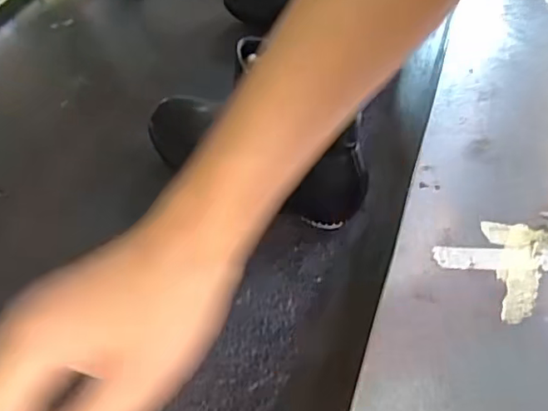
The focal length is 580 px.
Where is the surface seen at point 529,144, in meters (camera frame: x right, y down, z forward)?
(0.223, -0.053, 0.479)

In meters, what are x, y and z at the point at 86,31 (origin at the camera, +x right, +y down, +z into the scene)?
(-0.262, -0.250, 0.875)

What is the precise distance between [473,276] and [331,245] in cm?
13.5

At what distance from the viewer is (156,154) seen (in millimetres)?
610

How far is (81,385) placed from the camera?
0.918ft

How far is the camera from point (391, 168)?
52.4cm

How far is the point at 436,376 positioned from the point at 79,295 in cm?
21.7

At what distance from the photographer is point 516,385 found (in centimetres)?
34.4

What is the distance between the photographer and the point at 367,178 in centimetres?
51.1

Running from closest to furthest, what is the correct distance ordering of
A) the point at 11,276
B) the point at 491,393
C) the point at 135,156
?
the point at 491,393 → the point at 11,276 → the point at 135,156

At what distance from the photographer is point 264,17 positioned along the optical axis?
2.379 ft

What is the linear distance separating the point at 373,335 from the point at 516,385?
9.8cm

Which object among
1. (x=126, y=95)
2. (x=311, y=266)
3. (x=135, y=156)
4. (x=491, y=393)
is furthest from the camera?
(x=126, y=95)

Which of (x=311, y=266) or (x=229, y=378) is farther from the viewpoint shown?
(x=311, y=266)

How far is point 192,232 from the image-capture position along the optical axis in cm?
29.6

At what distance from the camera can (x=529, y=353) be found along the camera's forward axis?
355 millimetres

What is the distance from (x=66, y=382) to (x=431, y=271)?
0.248 meters

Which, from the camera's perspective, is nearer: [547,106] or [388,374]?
[388,374]

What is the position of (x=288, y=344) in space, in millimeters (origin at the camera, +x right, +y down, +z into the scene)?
(13, 105, 442)

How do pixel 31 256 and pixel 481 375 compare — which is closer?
pixel 481 375

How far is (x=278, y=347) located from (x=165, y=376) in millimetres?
174

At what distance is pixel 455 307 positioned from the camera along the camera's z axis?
39.0 cm

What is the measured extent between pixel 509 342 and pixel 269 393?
0.171m
